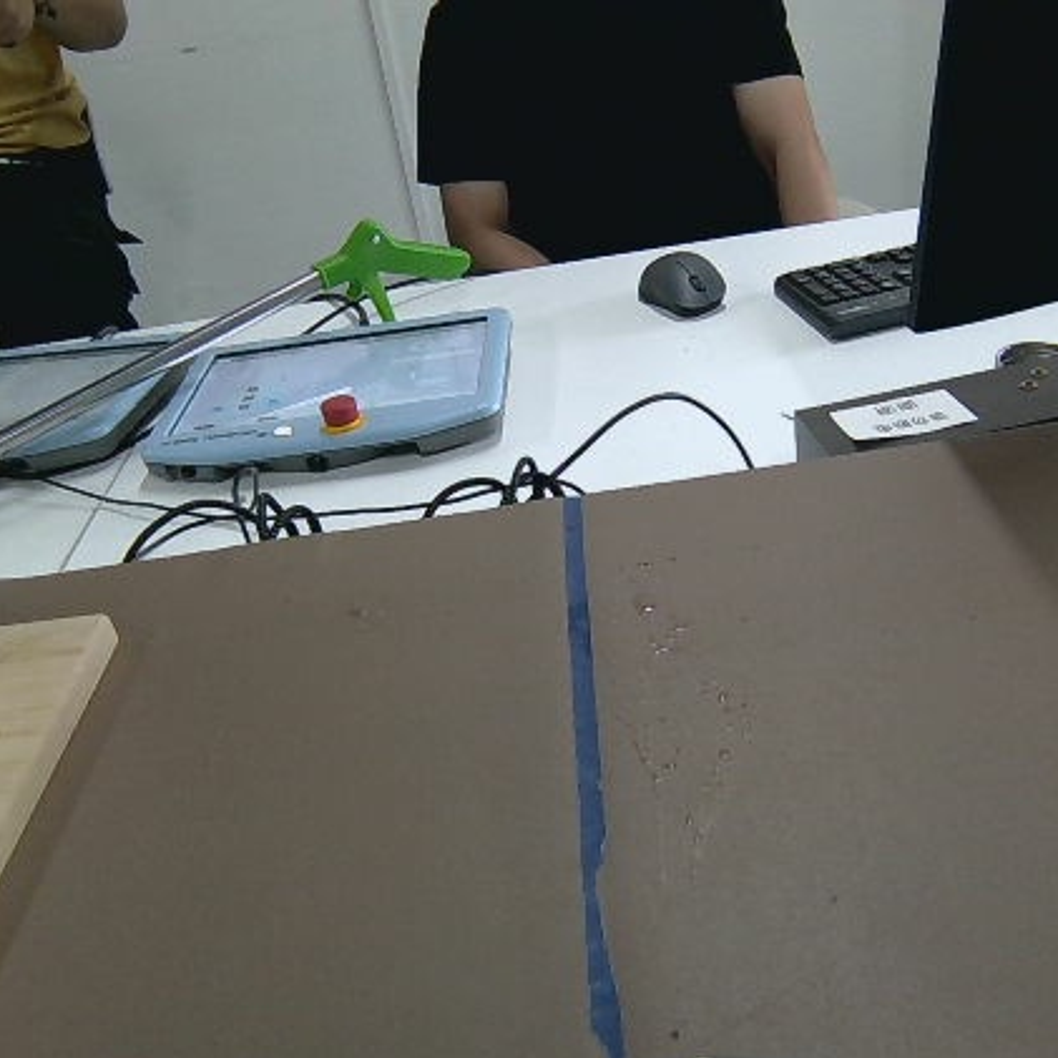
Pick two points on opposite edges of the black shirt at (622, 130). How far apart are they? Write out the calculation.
True size ≈ 41.8 cm
Endpoints: (420, 130), (742, 130)
Size in pixels = 742 - 420 = 322 px
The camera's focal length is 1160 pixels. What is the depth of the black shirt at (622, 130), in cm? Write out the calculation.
Distance = focal length × true size / size in pixels = 1160 × 41.8 / 322 = 150.6 cm
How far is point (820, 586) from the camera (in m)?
0.544
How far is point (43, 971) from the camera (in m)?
0.415
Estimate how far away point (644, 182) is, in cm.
149.6
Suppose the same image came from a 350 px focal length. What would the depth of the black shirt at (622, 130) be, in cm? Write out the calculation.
Distance = focal length × true size / size in pixels = 350 × 41.8 / 322 = 45.4 cm
